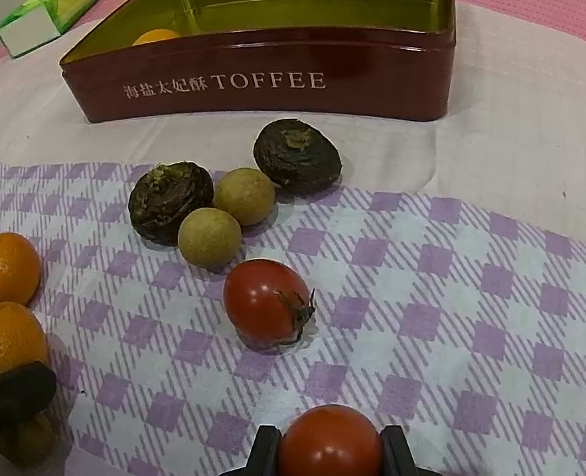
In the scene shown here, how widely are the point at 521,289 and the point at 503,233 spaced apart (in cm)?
2.6

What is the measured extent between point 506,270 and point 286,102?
13.9cm

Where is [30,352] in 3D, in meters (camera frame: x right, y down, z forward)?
(-0.099, 0.036, 0.126)

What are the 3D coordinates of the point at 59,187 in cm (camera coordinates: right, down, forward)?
(-14.0, -3.8, 21.8)

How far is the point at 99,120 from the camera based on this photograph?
253mm

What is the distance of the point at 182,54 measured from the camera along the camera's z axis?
19.9 cm

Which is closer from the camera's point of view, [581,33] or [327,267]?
[327,267]

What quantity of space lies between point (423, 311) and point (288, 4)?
0.978ft

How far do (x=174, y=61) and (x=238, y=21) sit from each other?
0.14 meters

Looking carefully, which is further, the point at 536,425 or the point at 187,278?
the point at 187,278

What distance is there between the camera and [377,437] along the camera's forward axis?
0.321 ft

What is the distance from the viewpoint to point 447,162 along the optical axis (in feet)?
0.59

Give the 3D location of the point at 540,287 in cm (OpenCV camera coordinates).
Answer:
(9.5, 1.5, 13.7)

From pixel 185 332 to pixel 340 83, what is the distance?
0.14m

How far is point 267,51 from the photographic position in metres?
0.19

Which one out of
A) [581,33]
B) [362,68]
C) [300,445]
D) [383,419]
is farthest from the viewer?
[581,33]

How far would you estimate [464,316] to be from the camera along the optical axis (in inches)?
5.28

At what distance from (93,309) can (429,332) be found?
13.9 cm

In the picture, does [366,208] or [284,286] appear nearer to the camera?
[284,286]

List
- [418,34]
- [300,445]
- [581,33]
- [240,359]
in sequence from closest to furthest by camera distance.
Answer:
[300,445] → [240,359] → [418,34] → [581,33]

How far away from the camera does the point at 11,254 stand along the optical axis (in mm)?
159

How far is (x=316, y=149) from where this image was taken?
0.17 m

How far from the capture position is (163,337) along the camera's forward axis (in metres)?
0.15
